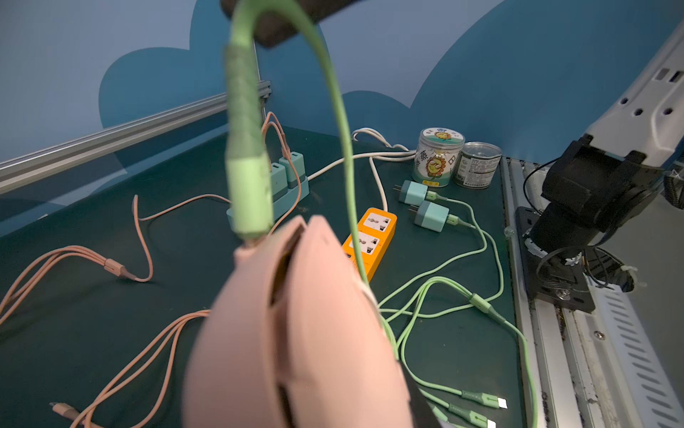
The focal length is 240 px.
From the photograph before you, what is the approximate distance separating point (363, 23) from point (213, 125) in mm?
417

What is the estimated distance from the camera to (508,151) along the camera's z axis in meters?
0.577

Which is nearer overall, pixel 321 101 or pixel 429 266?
pixel 429 266

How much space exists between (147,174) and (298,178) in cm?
32.3

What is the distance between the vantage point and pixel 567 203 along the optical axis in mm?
284

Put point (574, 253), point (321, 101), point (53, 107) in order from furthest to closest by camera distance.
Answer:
point (321, 101), point (53, 107), point (574, 253)

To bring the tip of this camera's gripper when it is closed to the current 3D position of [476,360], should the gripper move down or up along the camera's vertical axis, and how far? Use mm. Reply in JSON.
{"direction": "down", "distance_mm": 73}

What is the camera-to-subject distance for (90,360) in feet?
0.768

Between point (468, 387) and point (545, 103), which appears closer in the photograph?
point (468, 387)

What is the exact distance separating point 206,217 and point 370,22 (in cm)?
51.6

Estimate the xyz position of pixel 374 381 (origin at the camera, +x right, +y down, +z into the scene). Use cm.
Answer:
(0.8, 3.2, 5.5)

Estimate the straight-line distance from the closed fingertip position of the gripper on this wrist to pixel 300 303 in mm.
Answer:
56

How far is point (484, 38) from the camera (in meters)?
0.481

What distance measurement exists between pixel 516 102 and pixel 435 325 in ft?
1.701

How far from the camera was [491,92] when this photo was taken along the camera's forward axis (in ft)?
1.721

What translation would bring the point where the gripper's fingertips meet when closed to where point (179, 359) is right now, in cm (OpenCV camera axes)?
(-15.7, 6.7, 14.2)

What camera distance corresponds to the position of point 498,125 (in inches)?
21.79

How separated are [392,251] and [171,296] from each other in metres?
0.289

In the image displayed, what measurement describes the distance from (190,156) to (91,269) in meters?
0.302

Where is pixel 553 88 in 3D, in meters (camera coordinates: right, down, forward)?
(0.440, -0.274, 0.487)

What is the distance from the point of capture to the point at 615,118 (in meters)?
0.237

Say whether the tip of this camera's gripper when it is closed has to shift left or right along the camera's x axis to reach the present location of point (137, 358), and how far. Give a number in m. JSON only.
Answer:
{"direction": "left", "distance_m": 0.196}

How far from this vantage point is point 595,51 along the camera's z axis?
0.440m

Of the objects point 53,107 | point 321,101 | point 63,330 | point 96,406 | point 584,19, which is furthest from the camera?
point 321,101

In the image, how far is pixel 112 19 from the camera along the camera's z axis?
393 millimetres

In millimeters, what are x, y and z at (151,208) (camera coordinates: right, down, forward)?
(-312, -37, 401)

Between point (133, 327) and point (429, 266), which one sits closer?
point (133, 327)
